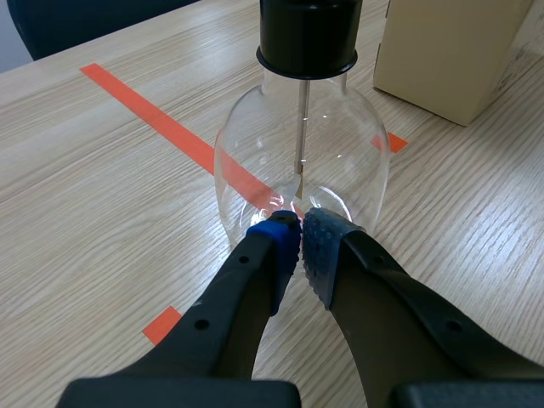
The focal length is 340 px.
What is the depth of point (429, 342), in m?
0.064
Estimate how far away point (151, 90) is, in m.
0.336
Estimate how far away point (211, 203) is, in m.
0.237
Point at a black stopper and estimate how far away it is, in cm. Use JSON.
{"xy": [306, 33], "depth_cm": 11.3}
